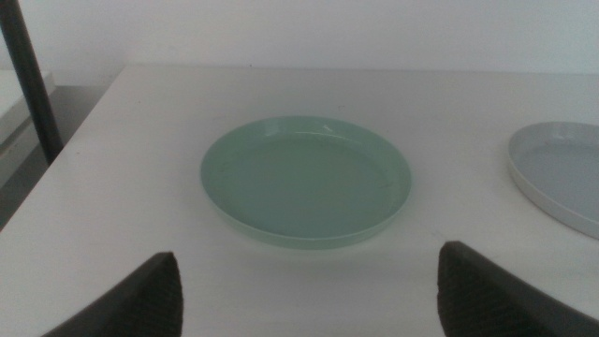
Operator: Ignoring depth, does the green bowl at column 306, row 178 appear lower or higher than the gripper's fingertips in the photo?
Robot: Higher.
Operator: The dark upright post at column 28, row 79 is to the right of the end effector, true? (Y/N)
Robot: N.
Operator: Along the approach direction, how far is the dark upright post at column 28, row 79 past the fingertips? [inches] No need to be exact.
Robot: 11 in.
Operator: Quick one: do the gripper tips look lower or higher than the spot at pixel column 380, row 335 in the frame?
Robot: Higher.
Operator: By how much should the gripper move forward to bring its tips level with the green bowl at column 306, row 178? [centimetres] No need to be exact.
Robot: 25 cm.
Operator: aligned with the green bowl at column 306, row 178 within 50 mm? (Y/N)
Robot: N.
